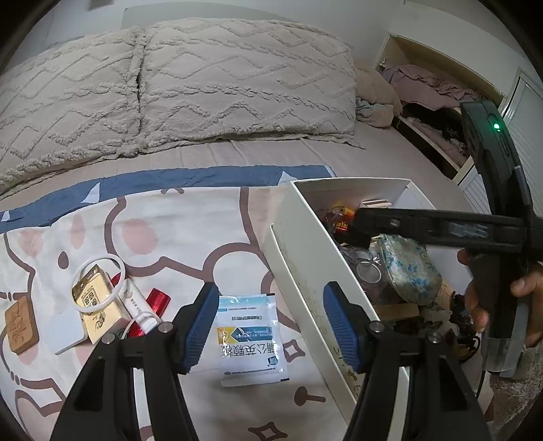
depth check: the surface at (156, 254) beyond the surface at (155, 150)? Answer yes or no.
no
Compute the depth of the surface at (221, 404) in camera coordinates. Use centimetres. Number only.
14.3
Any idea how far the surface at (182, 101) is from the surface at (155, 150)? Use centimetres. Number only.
13.0
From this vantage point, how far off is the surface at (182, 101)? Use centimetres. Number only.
37.0
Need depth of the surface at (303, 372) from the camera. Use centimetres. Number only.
18.4
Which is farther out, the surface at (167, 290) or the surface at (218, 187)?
surface at (218, 187)
